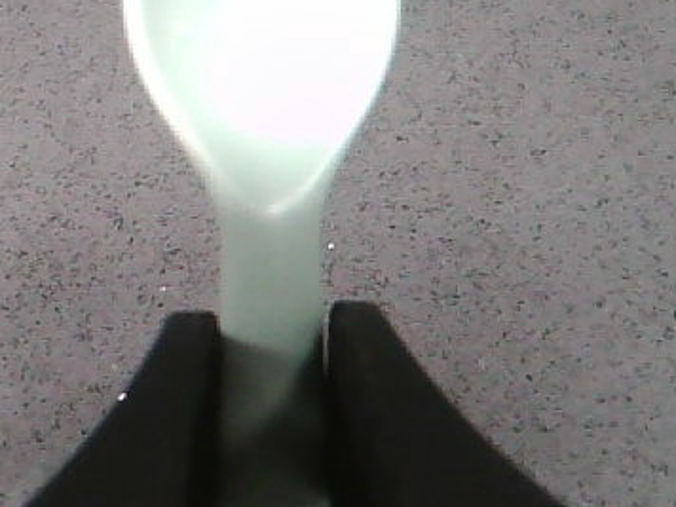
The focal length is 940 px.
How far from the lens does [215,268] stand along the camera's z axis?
16.19 inches

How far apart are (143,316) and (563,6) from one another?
25.3 cm

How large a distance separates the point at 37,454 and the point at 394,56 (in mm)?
238

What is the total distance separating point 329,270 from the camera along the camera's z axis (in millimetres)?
414

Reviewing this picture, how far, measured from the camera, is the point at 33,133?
0.419 metres

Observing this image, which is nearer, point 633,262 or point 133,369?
point 133,369

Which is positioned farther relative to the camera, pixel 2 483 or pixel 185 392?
pixel 2 483

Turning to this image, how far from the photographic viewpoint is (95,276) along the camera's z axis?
40.4 centimetres

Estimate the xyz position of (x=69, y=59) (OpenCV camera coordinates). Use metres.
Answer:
(-0.127, -0.091, 0.431)

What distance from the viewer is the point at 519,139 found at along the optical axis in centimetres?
44.3

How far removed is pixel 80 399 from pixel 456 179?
19.0cm

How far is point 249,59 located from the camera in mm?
103

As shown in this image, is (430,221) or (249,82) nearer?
(249,82)

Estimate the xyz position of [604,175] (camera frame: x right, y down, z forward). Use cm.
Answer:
(12.2, -3.6, 44.3)

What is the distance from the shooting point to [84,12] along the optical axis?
43.9cm

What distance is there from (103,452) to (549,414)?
1.133ft

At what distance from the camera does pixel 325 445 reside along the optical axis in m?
0.117

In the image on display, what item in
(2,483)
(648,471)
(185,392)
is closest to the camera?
(185,392)

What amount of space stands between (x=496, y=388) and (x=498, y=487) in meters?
0.335

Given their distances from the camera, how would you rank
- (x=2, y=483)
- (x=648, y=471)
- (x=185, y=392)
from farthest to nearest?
(x=648, y=471)
(x=2, y=483)
(x=185, y=392)

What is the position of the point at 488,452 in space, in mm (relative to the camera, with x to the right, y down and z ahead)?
(13, 17, 88)

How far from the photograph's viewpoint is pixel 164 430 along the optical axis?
0.088 meters

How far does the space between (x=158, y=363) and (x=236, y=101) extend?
3.0 cm
